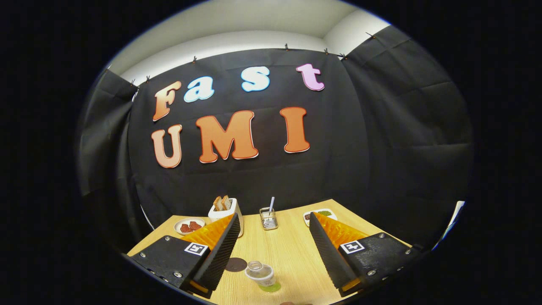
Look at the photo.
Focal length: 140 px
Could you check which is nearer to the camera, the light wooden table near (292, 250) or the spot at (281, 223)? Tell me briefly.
The light wooden table near (292, 250) is nearer.
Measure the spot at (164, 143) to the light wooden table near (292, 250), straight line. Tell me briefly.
It comes to 967 millimeters.
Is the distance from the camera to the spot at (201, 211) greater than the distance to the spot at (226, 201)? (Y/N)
Y
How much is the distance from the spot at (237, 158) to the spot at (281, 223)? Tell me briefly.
The distance is about 443 millimeters.
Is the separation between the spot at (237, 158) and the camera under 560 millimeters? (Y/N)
N
